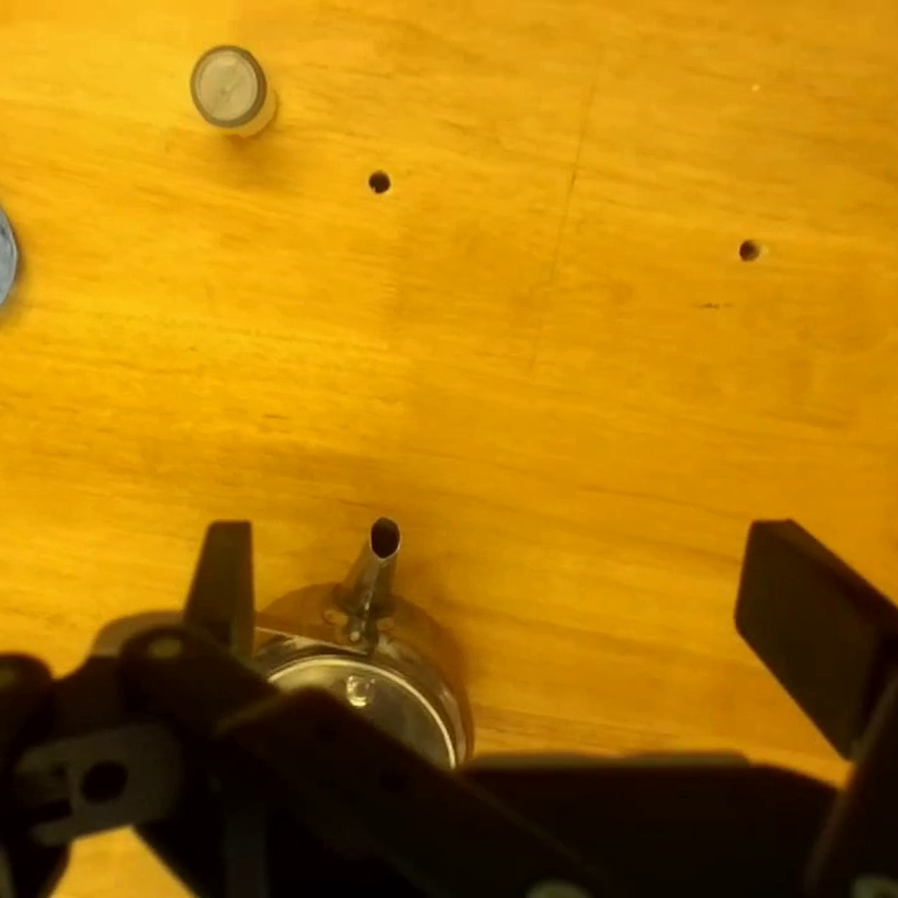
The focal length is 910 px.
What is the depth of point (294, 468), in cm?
41.9
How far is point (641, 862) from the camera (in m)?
0.082
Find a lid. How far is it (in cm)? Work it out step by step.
Location: (228, 76)
Endpoints: (191, 86), (266, 86)
Size in the image = 266 - 191 = 75 px
Real size: about 2.8 cm
Depth = focal length * real size / size in the image = 910 * 2.8 / 75 = 34.0 cm
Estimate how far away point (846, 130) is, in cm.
37.4
